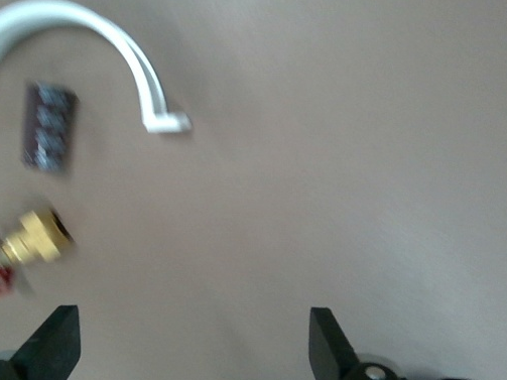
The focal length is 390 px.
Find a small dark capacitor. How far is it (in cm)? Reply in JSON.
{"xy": [49, 125], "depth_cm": 28.4}
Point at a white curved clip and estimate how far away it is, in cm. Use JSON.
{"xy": [53, 19], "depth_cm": 28.5}
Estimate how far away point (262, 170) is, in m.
0.290
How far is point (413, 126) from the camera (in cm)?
26.9
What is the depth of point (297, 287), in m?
0.303
